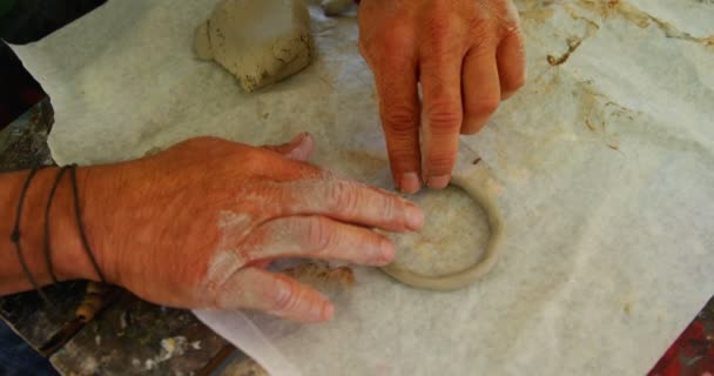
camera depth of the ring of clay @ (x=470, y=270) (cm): 37.5
